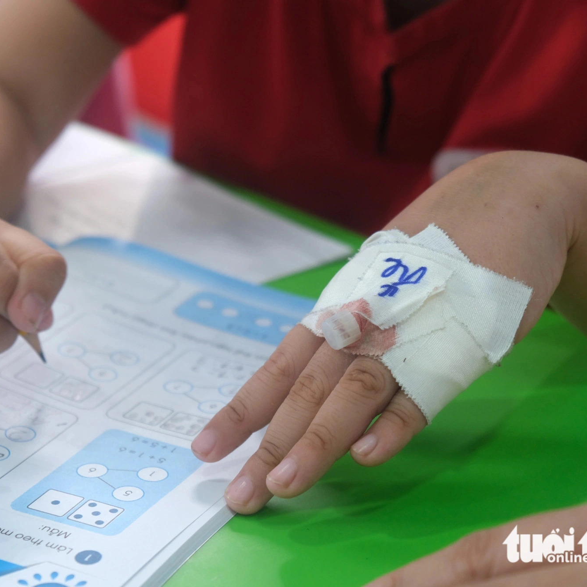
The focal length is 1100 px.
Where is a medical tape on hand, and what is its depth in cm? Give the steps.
Pixel: (425, 312)
Opposite edges: (333, 277), (509, 347)
Apparent span = sqrt((509 - 333)^2 + (347 - 277)^2) = 189 px
Real span ≈ 6.2 cm
Distance from the camera = focal length * real span / apparent span = 1100 * 6.2 / 189 = 36.1 cm
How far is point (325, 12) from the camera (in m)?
0.549
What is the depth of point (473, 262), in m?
0.369
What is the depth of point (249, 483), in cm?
34.9
